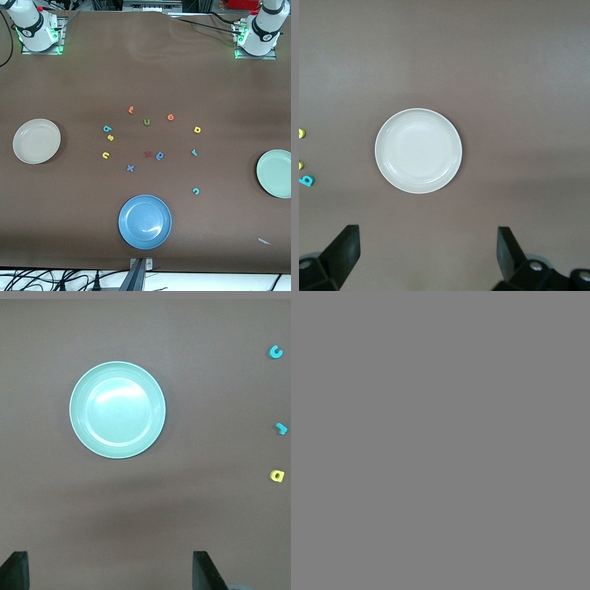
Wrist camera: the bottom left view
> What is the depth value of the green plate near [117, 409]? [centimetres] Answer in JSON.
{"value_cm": 58.5}
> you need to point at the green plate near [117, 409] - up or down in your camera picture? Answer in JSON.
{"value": "up"}
